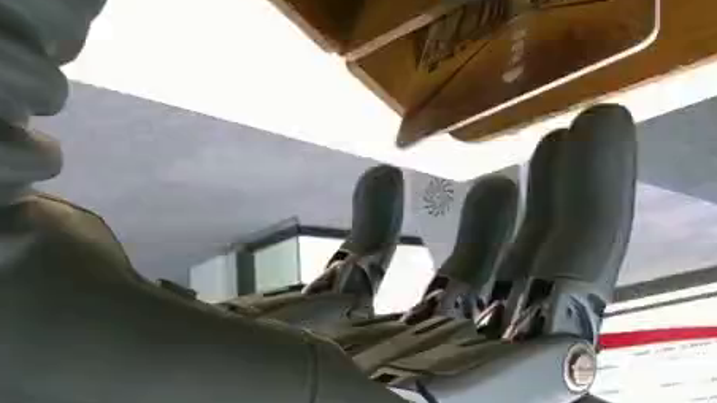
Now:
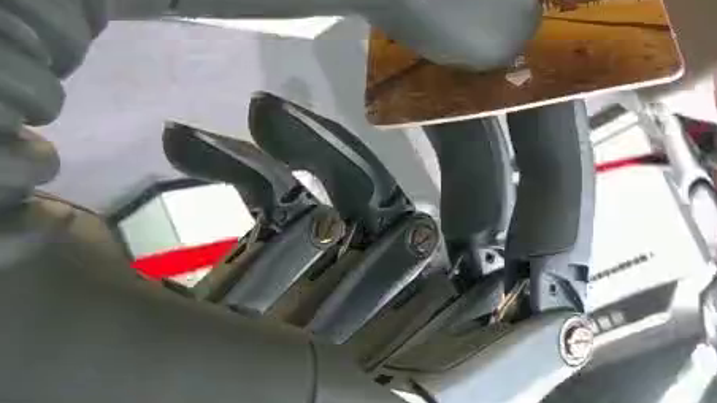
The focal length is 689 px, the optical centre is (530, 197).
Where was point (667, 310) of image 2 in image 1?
out of view
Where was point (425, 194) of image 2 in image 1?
hidden
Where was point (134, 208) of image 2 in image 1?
[271, 242]
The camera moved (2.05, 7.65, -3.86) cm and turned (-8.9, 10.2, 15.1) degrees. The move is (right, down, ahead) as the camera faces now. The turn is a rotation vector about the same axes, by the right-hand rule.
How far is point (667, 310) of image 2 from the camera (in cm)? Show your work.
In image 1: out of view, so can't triangulate
Depth ≈ 620.8 cm
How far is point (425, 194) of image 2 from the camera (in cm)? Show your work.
In image 1: hidden, so can't triangulate
Depth ≈ 155.1 cm
